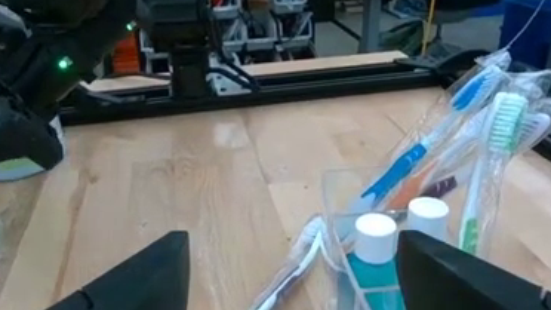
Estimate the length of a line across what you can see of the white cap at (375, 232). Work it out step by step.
Real size ≈ 2.7 cm
Endpoints: (374, 263), (377, 214)
Size in the image = sqrt((377 - 374)^2 + (263 - 214)^2) = 49 px
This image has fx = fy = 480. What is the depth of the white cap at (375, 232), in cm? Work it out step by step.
Depth = focal length * real size / size in the image = 480 * 2.7 / 49 = 26.4 cm
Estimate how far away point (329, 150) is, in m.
0.551
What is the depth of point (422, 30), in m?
2.889
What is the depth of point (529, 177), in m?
0.478
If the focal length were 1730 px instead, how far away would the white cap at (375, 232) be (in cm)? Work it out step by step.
Depth = focal length * real size / size in the image = 1730 * 2.7 / 49 = 95.3 cm
